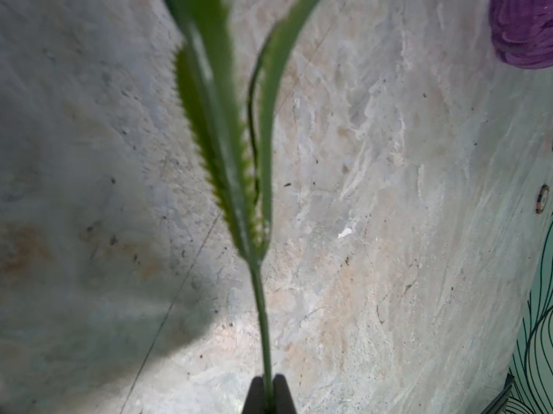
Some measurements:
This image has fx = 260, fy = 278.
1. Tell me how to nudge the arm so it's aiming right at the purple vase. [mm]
194 millimeters right; 125 millimeters up.
